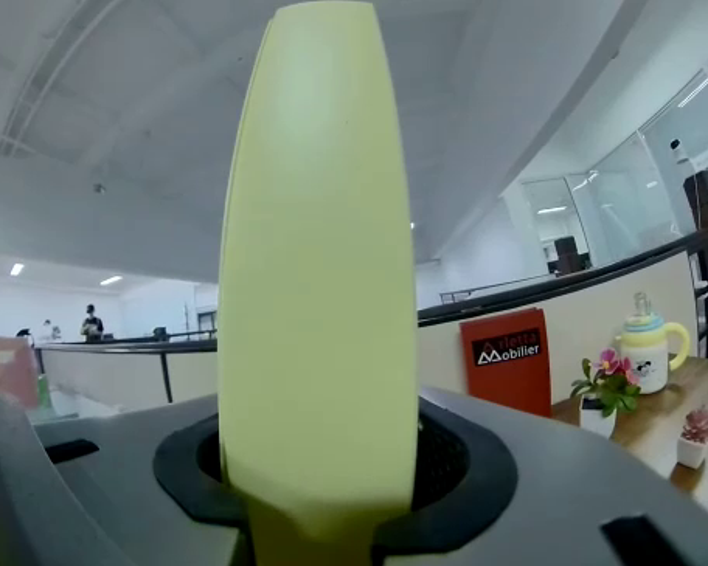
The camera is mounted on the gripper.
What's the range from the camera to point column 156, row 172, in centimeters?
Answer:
245.0 centimeters
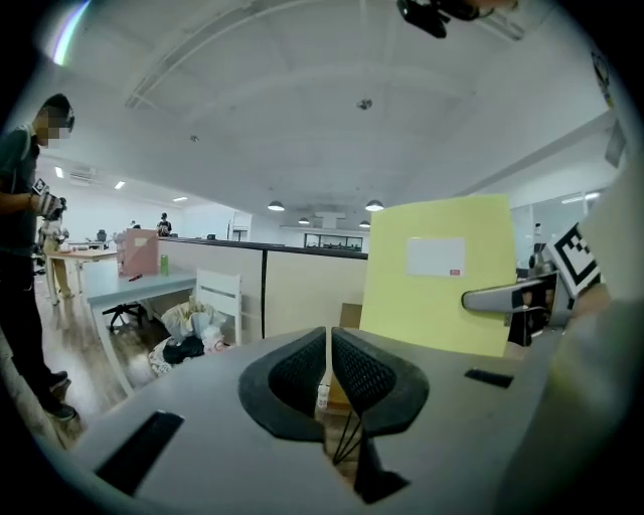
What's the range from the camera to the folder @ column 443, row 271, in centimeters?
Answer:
18.8 centimeters
